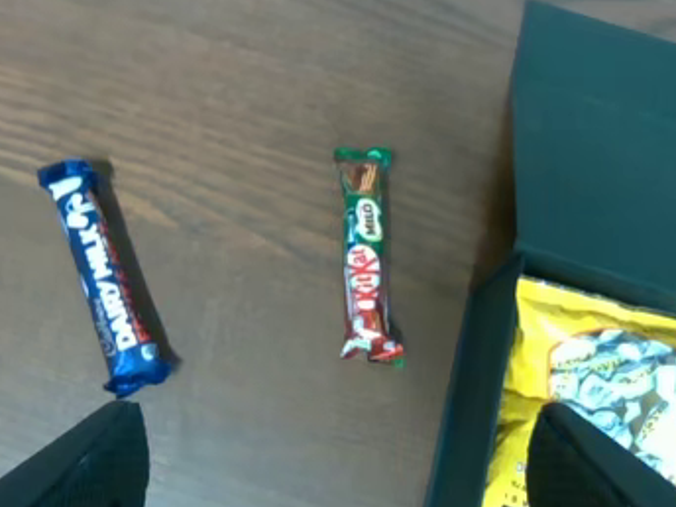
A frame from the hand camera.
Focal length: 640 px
1. Estimate the left/right move needed to align the gripper with the blue bar. In centimetres, please. Digits only. Use signs: + is right.
-12.5
2. How far to go forward till I'm level with the blue bar? In centimetres, please. Digits only.
23.2
